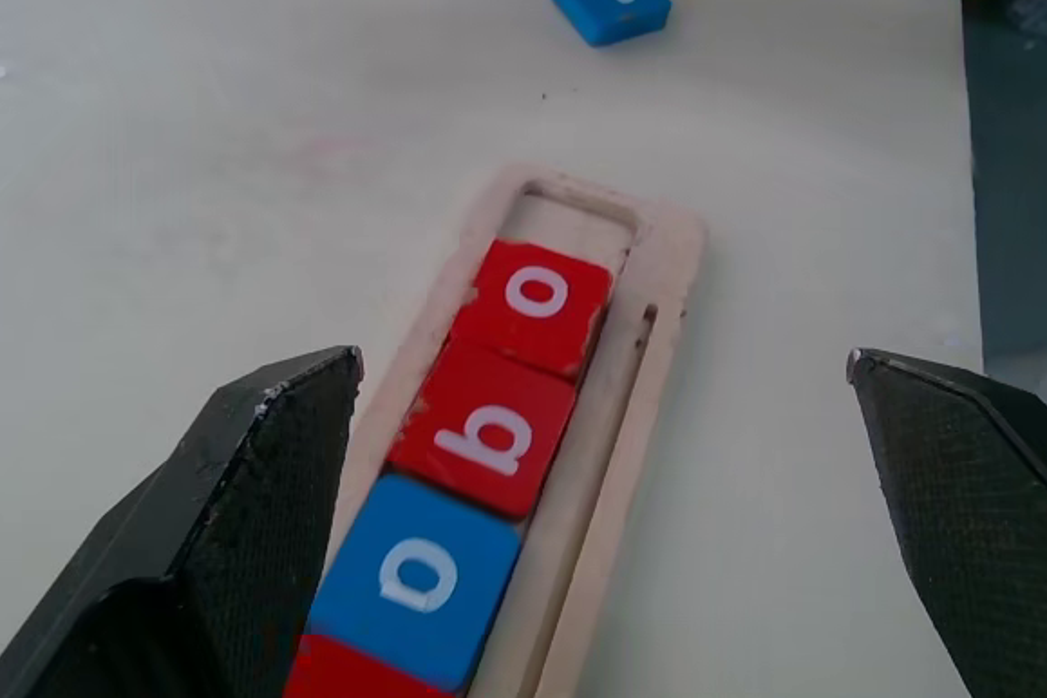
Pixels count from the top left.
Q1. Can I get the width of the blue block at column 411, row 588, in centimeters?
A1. Approximately 3.1 centimeters

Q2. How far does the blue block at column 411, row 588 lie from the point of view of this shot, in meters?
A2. Approximately 0.130 meters

